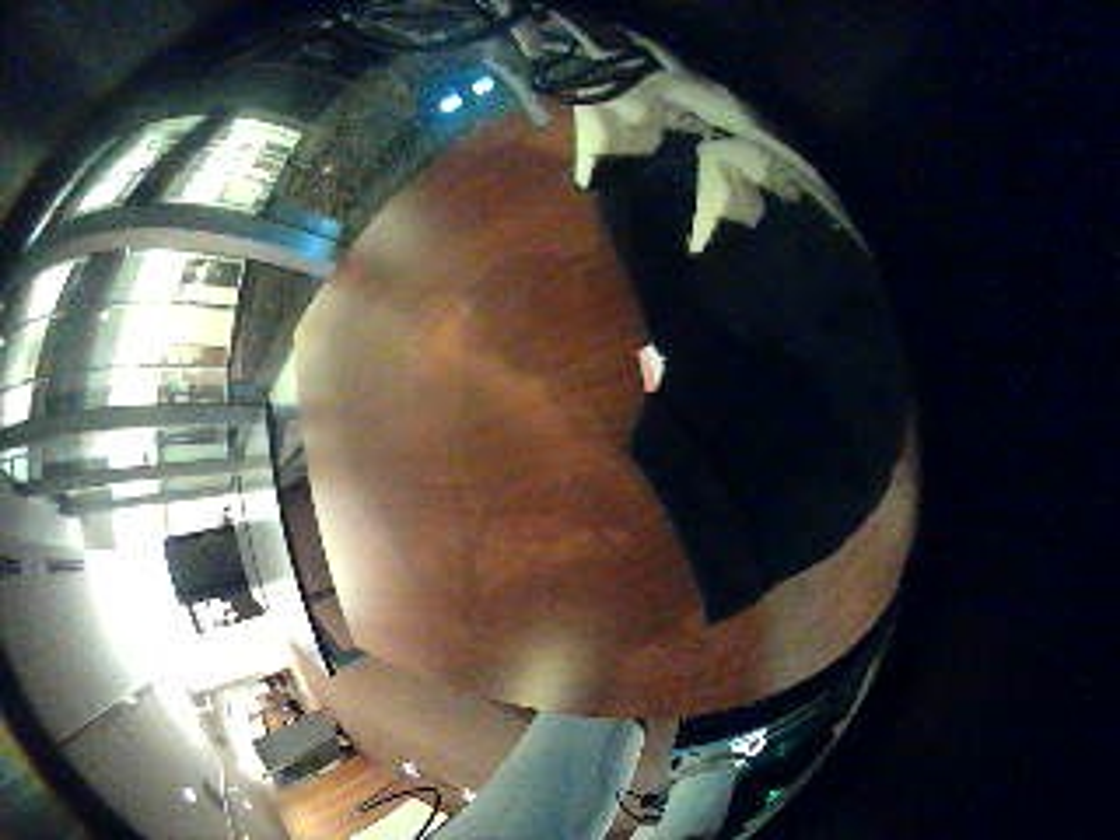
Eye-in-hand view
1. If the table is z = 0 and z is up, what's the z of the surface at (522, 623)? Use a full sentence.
Relative to the table, the height of the surface at (522, 623) is 0.0 inches.
